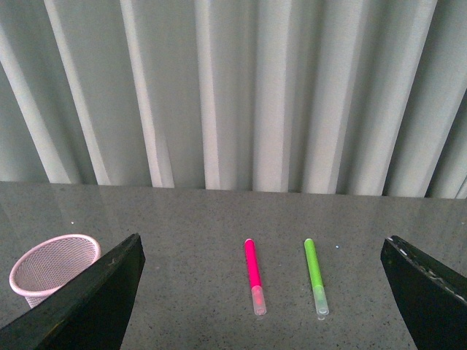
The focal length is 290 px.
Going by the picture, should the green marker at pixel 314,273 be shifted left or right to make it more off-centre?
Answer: right
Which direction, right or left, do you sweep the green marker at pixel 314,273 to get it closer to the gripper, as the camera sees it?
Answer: left
